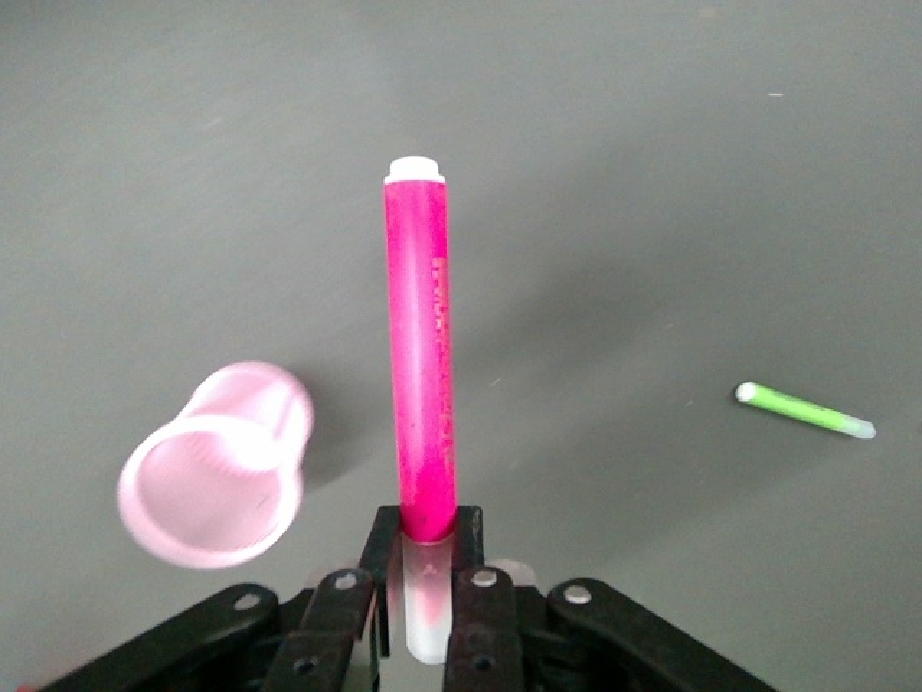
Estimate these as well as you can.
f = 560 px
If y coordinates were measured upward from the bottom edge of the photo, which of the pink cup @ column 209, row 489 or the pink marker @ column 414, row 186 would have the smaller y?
the pink cup
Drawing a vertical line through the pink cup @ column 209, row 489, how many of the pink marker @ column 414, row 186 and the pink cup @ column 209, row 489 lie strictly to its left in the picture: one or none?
none
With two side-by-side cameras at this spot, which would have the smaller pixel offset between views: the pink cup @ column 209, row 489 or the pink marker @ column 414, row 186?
the pink cup
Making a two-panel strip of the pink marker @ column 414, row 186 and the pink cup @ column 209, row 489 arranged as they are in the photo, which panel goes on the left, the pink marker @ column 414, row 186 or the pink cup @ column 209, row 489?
the pink cup
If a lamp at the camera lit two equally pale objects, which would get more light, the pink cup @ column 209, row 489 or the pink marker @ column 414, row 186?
the pink marker
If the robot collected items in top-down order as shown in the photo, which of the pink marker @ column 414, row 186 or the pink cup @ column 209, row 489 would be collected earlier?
the pink marker
